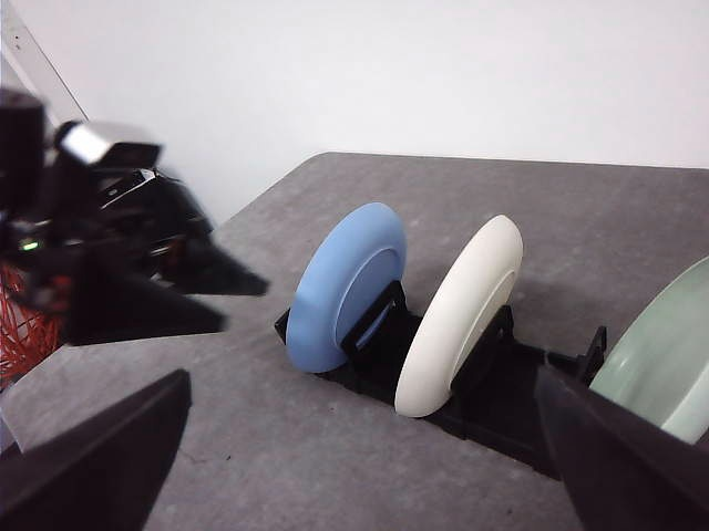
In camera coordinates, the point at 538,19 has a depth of 67.2 centimeters.
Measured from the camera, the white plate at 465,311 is 36.6 centimeters away.
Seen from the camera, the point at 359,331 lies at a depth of 52.8 centimeters.
